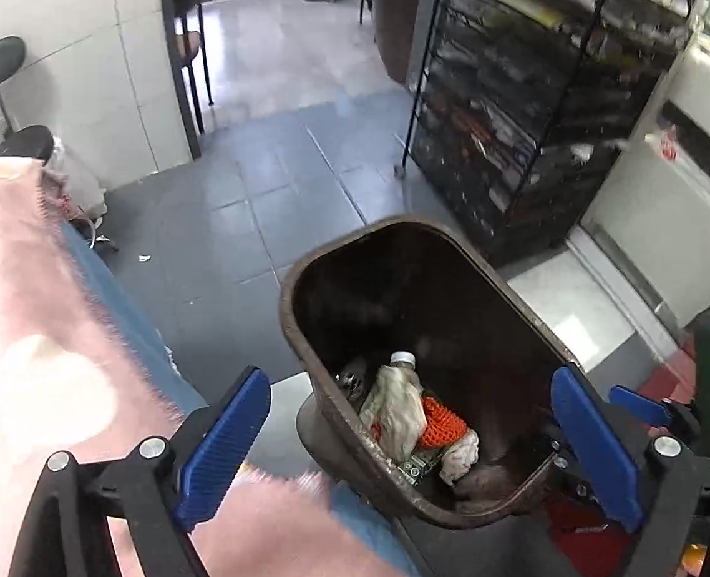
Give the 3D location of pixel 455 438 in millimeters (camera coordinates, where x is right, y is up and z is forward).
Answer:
(135, -215, 502)

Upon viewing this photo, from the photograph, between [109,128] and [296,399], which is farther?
[109,128]

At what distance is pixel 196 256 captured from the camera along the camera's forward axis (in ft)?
3.38

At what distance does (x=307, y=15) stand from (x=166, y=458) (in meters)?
3.43

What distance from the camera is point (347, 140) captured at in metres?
1.34

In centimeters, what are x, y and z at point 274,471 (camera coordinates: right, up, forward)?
(-17.9, -37.9, 72.7)

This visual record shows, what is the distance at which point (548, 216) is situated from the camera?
0.90 meters

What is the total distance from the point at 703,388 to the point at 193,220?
121.9cm

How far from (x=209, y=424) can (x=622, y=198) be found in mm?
1185

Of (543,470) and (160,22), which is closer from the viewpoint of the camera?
(543,470)

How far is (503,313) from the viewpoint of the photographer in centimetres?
37.8

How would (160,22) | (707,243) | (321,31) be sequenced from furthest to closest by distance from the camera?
(321,31), (160,22), (707,243)

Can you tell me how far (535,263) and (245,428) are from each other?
1.11m

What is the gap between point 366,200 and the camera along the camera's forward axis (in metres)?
1.17

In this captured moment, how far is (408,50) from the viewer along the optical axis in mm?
1619

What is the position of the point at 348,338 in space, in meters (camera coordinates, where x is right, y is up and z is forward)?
(-0.010, -0.072, 0.556)

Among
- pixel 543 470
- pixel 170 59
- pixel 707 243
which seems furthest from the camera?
pixel 170 59

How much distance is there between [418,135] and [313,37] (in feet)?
5.99

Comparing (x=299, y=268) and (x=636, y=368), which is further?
(x=636, y=368)

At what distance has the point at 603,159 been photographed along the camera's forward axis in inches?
29.78

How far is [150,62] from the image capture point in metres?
0.89

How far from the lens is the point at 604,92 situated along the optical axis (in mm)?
562

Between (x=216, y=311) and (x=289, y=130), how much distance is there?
0.79 metres
